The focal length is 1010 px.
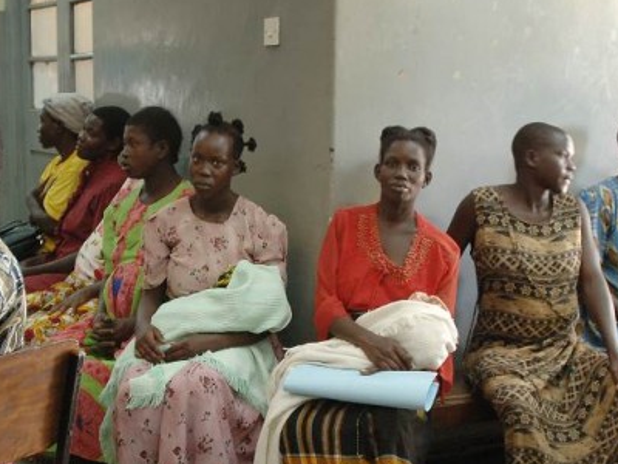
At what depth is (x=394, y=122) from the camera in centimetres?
369

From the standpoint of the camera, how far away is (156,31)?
4.67 m

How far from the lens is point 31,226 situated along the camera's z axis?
207 inches

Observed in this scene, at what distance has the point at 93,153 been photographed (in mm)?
4720

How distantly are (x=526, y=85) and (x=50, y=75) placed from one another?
3682 mm

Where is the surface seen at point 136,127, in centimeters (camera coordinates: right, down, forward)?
(-69, -41, 401)

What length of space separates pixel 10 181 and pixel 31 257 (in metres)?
2.20

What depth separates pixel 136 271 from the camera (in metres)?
3.81

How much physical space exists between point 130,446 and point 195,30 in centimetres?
193

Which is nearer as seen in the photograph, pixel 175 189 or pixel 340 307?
pixel 340 307

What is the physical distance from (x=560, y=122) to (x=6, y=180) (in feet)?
14.5

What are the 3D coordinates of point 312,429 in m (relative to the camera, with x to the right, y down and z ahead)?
(0.01, 0.59, 3.04)

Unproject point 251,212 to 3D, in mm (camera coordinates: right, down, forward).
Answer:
(-211, -69, 3656)

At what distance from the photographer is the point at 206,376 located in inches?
127

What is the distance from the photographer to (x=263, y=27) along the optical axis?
12.8 ft

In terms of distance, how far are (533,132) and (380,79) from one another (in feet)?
1.87

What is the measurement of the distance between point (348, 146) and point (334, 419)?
105 cm

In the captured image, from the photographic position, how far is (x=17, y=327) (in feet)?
6.50

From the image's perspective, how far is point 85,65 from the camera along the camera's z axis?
5.91 meters

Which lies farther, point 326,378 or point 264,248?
point 264,248

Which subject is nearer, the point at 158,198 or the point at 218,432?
the point at 218,432
